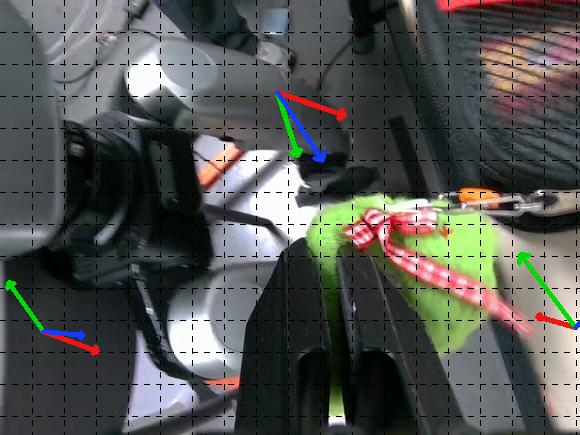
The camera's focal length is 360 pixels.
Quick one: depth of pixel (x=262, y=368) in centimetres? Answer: About 6.1 centimetres.
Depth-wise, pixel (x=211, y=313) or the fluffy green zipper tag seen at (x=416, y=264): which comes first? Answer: The fluffy green zipper tag seen at (x=416, y=264).
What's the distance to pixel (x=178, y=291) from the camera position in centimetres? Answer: About 29.3 centimetres.
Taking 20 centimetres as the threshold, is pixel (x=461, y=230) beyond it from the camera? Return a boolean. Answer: False
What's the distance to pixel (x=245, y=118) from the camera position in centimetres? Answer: About 37.7 centimetres.
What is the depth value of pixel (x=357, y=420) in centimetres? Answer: About 6.7 centimetres.
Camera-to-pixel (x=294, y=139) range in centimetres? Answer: About 46.7 centimetres.
